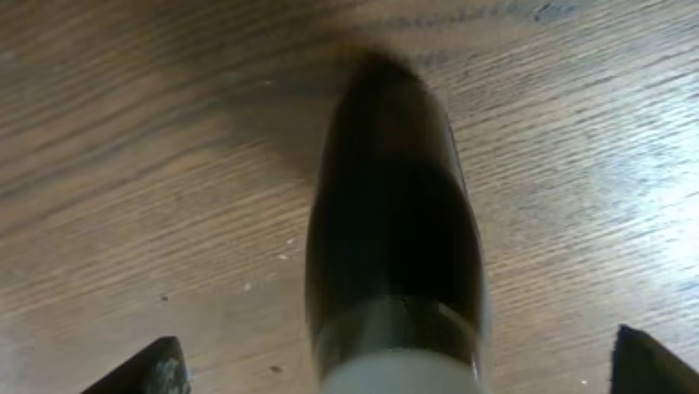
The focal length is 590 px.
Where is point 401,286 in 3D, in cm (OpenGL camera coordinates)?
(0.8, -1.4, -9.1)

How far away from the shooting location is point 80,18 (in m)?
0.153

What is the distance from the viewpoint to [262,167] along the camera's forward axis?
17.2cm

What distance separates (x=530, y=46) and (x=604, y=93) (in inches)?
1.01

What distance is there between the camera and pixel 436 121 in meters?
0.140

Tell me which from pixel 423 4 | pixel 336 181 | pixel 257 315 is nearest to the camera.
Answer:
pixel 336 181

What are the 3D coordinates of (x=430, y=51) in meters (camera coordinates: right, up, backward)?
(0.022, 0.039, -0.153)

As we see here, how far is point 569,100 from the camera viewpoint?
0.518 feet

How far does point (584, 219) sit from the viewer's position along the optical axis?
0.177 m

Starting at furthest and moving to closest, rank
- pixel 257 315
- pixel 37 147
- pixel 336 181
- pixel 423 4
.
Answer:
pixel 257 315 > pixel 37 147 > pixel 423 4 > pixel 336 181

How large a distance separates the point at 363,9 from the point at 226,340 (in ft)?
0.398

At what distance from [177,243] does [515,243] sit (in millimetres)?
105

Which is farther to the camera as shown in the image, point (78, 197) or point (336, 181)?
point (78, 197)

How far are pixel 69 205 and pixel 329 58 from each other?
92 mm

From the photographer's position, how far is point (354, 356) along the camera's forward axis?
3.26 inches

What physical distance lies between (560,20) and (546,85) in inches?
0.70

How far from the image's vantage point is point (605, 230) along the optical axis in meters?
0.178

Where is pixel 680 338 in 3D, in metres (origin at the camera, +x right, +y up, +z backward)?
(0.113, -0.049, -0.198)

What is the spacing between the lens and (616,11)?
14.5 centimetres

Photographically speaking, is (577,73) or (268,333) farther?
(268,333)

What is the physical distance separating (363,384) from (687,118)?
5.20 inches

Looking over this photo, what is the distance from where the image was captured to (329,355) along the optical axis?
89 millimetres

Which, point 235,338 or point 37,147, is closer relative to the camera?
point 37,147
